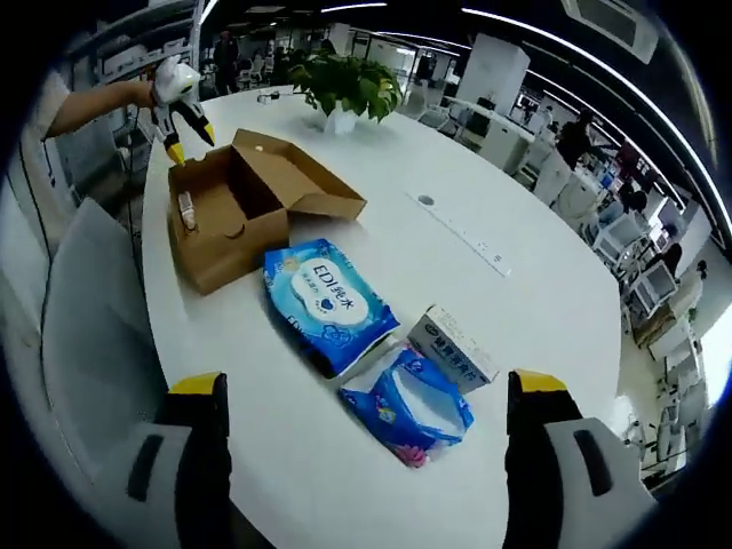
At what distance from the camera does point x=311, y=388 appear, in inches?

About 9.9 in

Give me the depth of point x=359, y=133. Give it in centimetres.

About 76.7 cm

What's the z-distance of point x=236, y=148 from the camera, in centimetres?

About 39.9 cm

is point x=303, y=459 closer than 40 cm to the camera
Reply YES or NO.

YES

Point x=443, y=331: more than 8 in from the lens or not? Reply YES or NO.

YES

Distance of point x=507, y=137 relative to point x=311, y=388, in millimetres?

About 3184 mm

